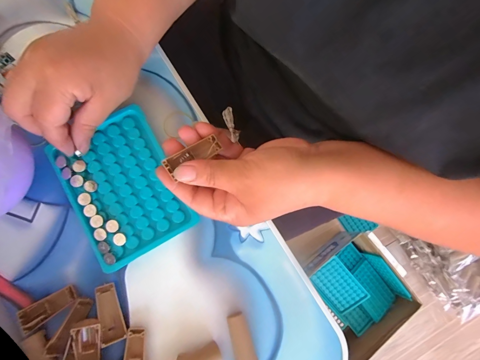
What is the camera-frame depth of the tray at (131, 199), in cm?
26.1
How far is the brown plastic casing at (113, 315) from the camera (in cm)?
24.8
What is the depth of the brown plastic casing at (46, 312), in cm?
24.7
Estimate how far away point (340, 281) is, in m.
0.72
